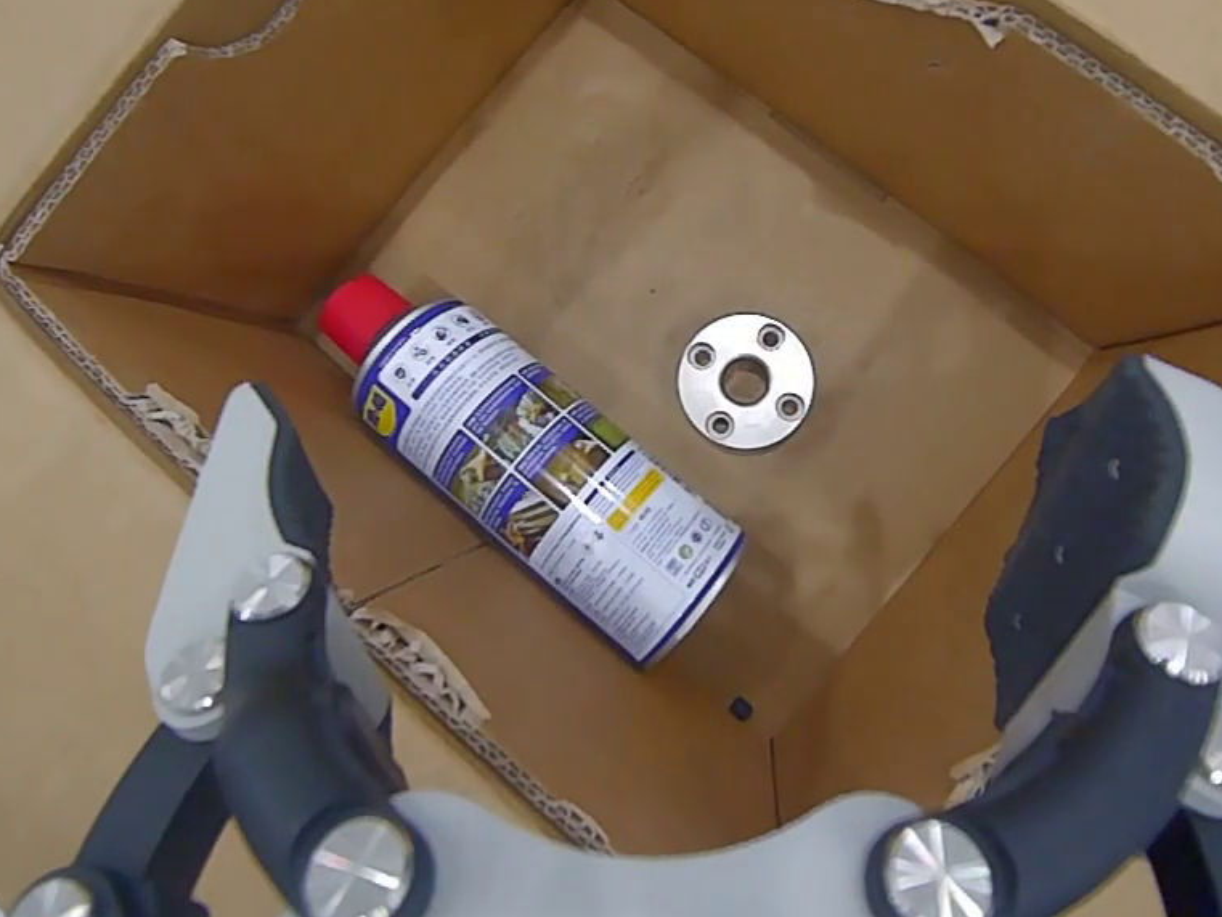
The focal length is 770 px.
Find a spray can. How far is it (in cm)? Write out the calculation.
Location: (543, 460)
Endpoints: (331, 299), (706, 612)
Span in the image = √((706 - 331)² + (612 - 299)²) = 488 px
Actual span ≈ 19.1 cm
Distance from the camera = focal length · actual span / span in the image = 770 · 19.1 / 488 = 30.1 cm
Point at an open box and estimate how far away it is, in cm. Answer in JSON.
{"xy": [806, 10], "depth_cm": 25.3}
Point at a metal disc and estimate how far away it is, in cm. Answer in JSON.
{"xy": [747, 383], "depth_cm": 33.0}
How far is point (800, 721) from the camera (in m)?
0.315
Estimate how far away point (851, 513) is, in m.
0.329
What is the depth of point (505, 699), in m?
0.208
